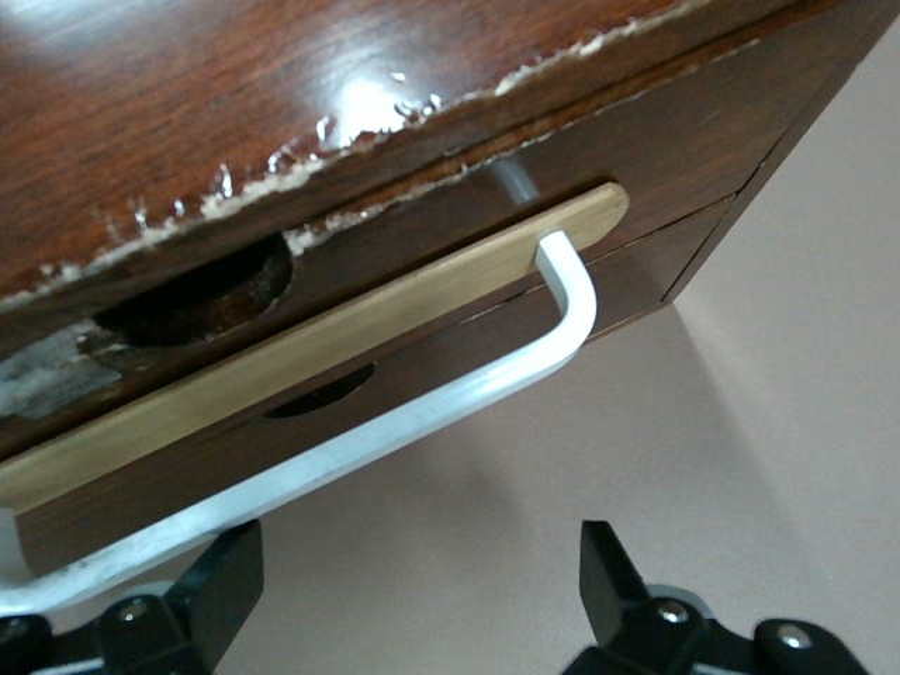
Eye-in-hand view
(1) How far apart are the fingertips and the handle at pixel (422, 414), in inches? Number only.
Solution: 2.2
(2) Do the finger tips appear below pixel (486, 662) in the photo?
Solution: no
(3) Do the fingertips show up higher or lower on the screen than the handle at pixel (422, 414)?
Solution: lower
